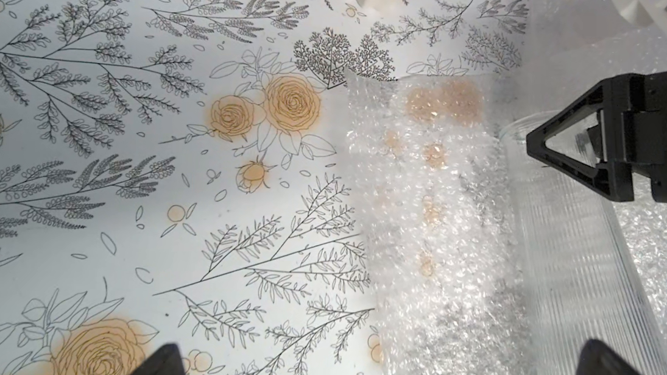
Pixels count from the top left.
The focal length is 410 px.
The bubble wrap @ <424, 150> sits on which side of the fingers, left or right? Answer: right
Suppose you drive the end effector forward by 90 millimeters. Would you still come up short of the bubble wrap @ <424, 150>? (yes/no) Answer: yes
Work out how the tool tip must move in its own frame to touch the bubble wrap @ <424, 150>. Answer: right: 39 millimeters; down: 73 millimeters; forward: 218 millimeters
